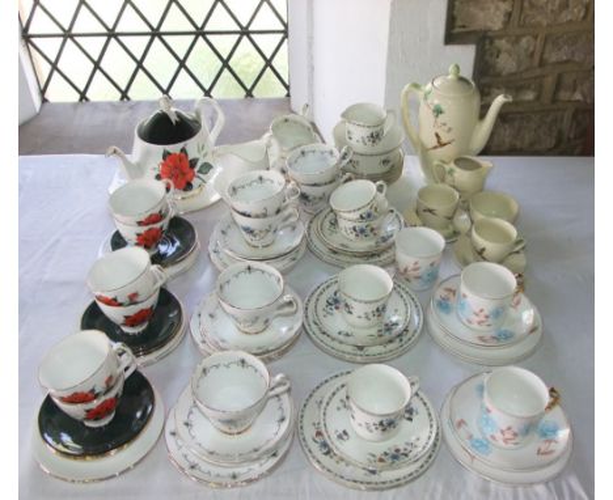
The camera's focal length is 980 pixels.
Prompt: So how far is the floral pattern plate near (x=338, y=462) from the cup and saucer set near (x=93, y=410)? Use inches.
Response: 11.2 in.

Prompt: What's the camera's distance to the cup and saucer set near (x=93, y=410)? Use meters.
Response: 1.111 m.

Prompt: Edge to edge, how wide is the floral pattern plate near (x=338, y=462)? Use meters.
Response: 0.141 m.

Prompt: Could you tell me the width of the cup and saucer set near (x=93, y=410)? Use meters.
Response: 0.174 m.

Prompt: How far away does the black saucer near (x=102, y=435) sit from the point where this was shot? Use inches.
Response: 44.4 in.

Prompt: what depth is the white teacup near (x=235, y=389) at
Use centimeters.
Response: 114.7 cm.

